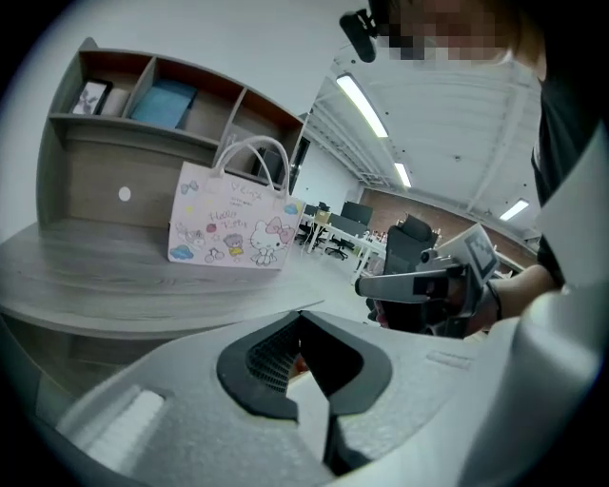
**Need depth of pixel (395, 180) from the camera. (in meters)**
approximately 3.93 metres

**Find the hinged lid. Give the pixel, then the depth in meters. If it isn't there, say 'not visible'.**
not visible

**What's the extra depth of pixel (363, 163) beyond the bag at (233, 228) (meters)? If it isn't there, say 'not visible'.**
approximately 3.49 metres

